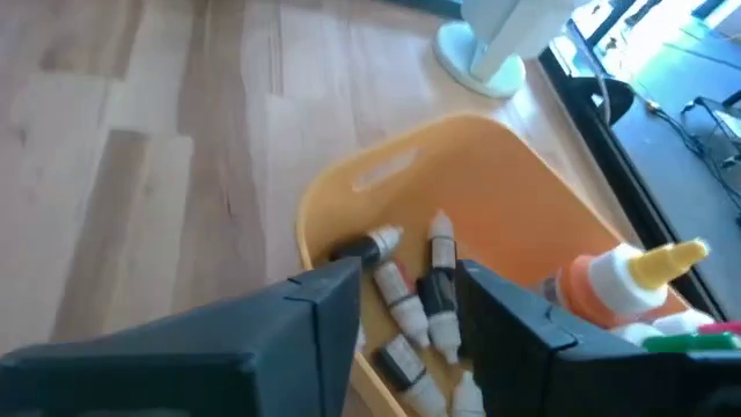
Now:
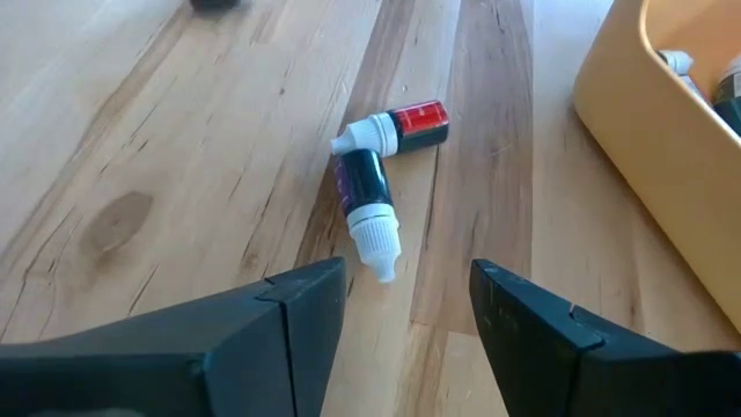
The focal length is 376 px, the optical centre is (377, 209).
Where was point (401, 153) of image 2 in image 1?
out of view
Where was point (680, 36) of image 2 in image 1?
[392, 209]
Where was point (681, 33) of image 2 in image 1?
[393, 204]
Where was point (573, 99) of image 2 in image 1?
hidden
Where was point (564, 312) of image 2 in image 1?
on the gripper
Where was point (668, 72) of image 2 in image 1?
hidden
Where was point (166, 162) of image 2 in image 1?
out of view
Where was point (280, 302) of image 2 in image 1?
on the gripper
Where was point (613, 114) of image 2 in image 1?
hidden
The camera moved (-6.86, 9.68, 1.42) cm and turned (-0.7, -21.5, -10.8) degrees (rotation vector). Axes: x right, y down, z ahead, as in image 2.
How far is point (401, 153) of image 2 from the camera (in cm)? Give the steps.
Same point in image 1: out of view, so can't triangulate
Depth by eye: about 15.6 cm
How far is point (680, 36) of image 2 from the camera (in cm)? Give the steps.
Same point in image 1: (392, 209)
Lens distortion: small
With the camera's turn undone = (392, 209) rotated by (0.7, 21.5, 10.8) degrees = (542, 221)
Parallax in y = 221 - 36 = 185 px
Pixels from centre = 221 - 209 = 12 px
Depth = (focal length * move down - pixels from centre * move ahead) / parallax = (376 * 9.68 - 12 * 1.42) / 185 = (3639.68 - 17.04) / 185 = 3622.64 / 185 = 19.6 cm
